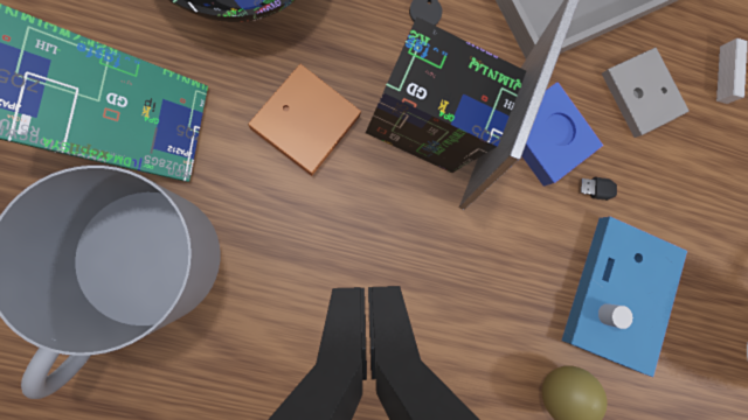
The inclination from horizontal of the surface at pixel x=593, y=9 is 0°.
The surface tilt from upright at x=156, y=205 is 90°.
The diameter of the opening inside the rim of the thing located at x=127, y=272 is 9.4 cm.
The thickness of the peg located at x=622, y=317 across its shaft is 1.6 cm.
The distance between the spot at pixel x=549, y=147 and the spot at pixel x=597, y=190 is 5.5 cm.
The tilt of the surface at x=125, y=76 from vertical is 54°.
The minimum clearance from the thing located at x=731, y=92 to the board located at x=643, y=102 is 4.0 cm.
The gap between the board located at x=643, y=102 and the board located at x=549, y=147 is 4.4 cm.
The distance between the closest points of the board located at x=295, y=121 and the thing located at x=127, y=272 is 6.8 cm.
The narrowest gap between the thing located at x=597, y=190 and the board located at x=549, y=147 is 1.3 cm.
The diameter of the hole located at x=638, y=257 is 0.8 cm.
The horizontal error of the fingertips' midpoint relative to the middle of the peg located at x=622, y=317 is 21.6 cm.
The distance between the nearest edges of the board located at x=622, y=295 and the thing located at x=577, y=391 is 1.5 cm.
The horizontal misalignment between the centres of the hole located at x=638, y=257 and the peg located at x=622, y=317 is 5.3 cm.
